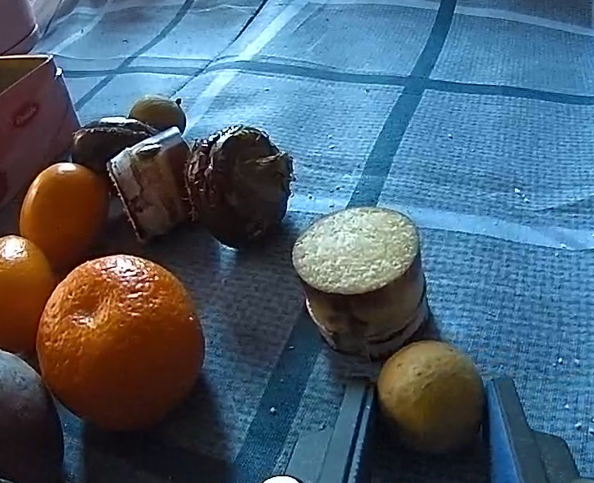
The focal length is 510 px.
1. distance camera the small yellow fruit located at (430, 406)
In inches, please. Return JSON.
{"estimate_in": 4.0}
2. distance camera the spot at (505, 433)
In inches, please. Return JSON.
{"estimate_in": 3.4}
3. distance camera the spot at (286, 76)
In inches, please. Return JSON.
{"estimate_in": 10.5}
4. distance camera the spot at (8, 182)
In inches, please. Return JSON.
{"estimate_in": 9.1}
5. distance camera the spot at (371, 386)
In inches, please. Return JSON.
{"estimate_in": 4.5}
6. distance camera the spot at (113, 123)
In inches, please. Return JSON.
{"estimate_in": 7.8}
